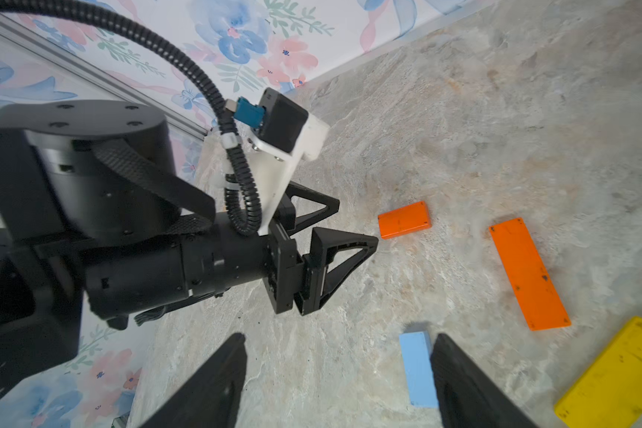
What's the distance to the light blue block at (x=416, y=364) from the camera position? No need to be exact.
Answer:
10 inches, roughly.
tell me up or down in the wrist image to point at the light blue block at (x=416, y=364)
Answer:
Down in the wrist-cam view.
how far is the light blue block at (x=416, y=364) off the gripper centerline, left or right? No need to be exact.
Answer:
Just about 3 inches right.
